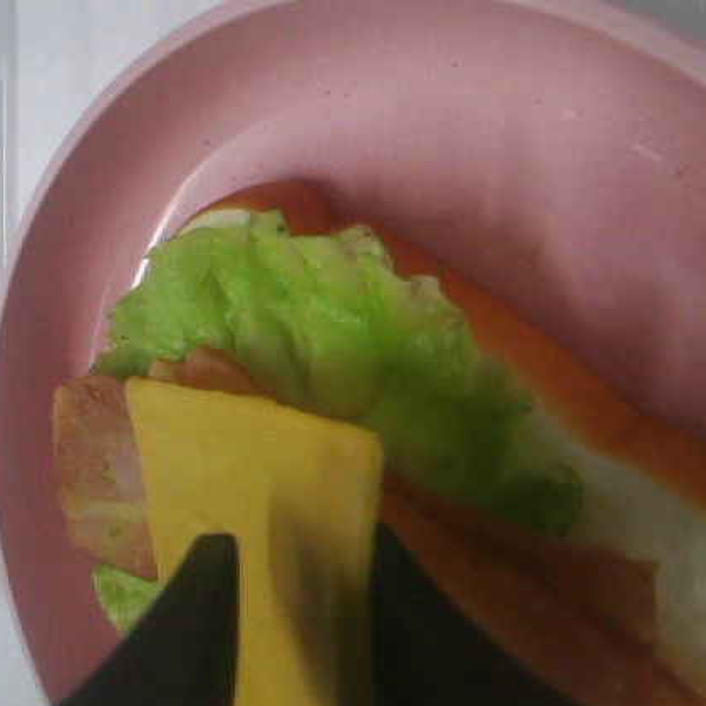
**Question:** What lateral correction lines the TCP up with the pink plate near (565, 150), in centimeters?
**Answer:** 4.8 right

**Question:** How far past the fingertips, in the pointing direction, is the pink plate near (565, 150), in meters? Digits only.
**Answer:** 0.039

